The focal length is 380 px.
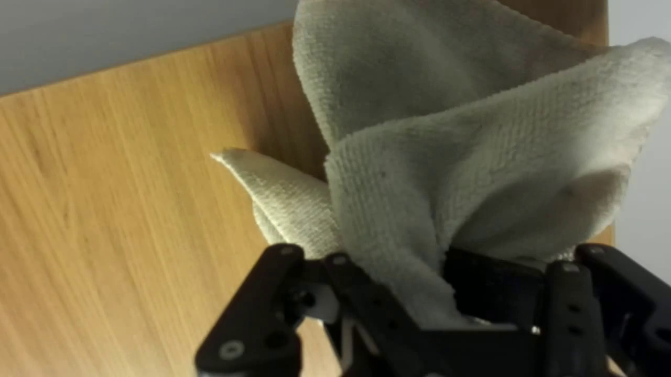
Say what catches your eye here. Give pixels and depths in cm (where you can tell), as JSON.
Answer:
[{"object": "pale cloth", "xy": [462, 139]}, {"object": "wooden cupboard", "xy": [131, 209], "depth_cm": 19.7}]

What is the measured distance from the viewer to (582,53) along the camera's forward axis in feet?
0.475

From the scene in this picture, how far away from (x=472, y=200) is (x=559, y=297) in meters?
0.041

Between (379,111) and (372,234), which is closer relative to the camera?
(372,234)

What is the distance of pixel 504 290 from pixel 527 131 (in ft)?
0.178

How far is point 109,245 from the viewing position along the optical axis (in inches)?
8.06

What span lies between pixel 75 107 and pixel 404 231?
167 millimetres

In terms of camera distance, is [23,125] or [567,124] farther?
[23,125]

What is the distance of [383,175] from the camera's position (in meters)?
0.124

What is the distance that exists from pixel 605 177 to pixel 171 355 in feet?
0.771

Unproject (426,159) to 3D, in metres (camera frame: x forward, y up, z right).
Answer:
(0.133, 0.010, 0.031)

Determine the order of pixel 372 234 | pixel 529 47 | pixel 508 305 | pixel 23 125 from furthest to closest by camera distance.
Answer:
pixel 23 125 > pixel 529 47 > pixel 372 234 > pixel 508 305

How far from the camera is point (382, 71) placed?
5.61 inches

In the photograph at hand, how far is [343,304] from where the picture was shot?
0.104 metres

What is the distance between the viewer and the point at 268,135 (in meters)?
0.182

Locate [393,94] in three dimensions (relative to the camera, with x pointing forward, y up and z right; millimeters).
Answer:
(147, 36, 22)

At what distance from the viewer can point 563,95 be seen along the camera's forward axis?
121 mm

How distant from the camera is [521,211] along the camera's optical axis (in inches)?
5.34
